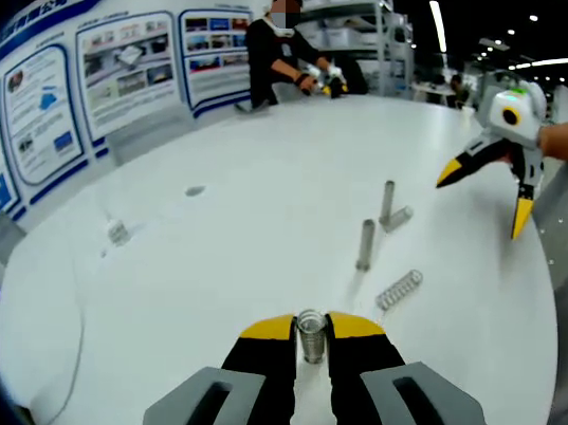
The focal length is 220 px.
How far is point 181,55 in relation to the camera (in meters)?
1.57

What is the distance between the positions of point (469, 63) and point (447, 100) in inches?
59.73

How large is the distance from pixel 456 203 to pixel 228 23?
2.66 meters

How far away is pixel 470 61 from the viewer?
10.101 ft

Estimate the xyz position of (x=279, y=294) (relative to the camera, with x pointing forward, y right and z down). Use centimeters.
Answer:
(20.6, -0.5, 7.8)

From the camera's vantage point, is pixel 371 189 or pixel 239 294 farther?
pixel 371 189

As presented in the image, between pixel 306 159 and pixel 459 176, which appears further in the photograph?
pixel 306 159

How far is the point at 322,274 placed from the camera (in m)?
0.22

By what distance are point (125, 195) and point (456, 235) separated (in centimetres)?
66.1

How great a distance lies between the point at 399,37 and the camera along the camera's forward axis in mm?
2158

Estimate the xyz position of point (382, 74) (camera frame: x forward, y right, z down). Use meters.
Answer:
(1.752, 0.935, -1.367)

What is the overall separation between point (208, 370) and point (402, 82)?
13.216 ft

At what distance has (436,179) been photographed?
1.131ft

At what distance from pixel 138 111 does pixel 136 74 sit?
13.40 inches

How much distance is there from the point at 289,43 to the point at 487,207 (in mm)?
1507

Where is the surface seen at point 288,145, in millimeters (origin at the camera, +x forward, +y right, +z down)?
(563, 9, -173)

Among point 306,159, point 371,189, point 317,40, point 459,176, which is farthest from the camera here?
point 317,40

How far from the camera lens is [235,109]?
0.93 m

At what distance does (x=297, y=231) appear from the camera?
279 millimetres

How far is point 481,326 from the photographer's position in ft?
0.41

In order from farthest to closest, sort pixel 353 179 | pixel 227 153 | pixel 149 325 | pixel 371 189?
1. pixel 227 153
2. pixel 353 179
3. pixel 371 189
4. pixel 149 325

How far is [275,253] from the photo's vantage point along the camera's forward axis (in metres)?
0.25

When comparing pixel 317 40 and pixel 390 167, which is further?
pixel 317 40
